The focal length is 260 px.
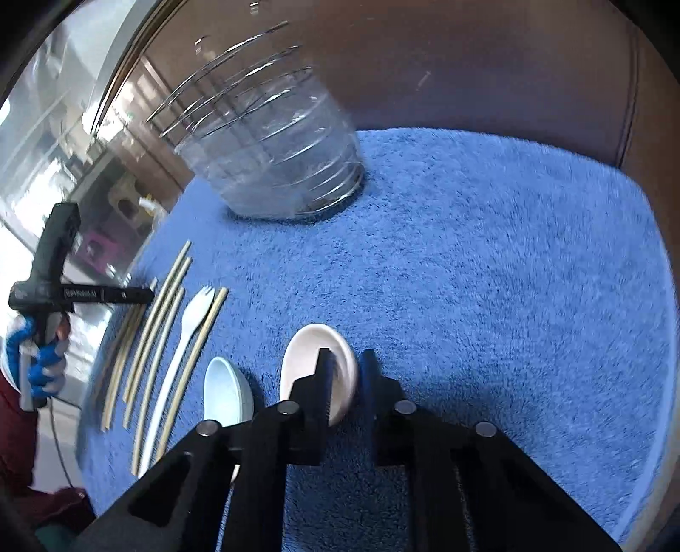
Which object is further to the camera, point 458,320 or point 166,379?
point 166,379

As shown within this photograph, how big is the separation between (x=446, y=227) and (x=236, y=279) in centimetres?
15.7

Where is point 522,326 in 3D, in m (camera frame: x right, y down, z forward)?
(0.088, 0.018, 0.108)

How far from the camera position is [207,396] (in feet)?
0.45

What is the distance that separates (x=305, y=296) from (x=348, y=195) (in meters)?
0.08

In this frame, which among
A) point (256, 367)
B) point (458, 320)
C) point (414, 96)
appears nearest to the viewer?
point (458, 320)

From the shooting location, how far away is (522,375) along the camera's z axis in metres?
0.10

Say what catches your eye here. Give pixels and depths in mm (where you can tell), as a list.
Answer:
- wire rack (272, 144)
- blue spoon (223, 390): 133 mm
- towel (488, 255): 131 mm

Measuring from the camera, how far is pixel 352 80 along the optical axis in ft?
0.63

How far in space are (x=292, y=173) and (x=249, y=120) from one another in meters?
0.04

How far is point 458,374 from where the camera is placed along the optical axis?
0.11 m

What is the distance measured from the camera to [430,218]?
0.16 m

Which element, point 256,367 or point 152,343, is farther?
point 152,343

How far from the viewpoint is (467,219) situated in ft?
0.48

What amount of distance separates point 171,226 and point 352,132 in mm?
291

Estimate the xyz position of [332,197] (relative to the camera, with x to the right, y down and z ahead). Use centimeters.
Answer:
(-0.9, -6.3, 17.2)

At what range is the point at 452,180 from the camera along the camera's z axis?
0.16 meters

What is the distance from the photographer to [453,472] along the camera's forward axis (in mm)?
49
